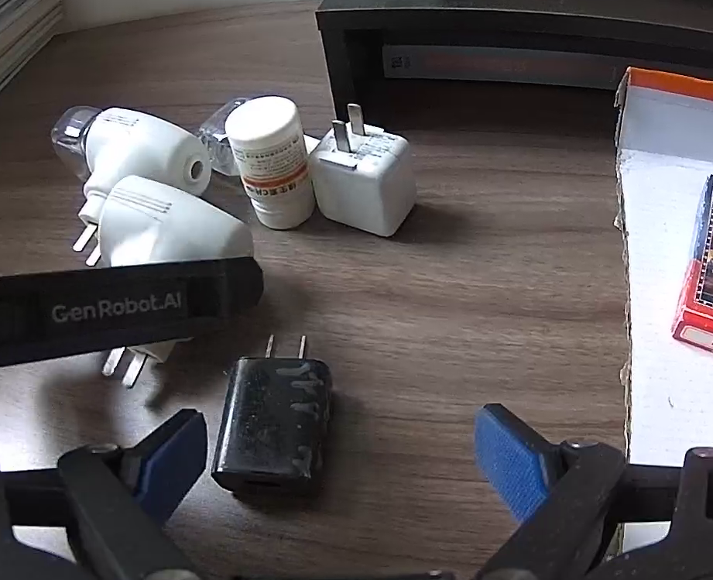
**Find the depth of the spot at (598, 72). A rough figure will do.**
About 0.31 m.

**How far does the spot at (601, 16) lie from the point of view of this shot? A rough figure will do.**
About 0.23 m.

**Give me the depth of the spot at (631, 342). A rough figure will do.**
About 0.21 m.

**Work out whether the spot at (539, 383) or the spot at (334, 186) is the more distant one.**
The spot at (334, 186).

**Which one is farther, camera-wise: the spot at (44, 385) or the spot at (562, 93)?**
The spot at (562, 93).

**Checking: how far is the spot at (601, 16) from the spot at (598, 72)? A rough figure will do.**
About 0.08 m.

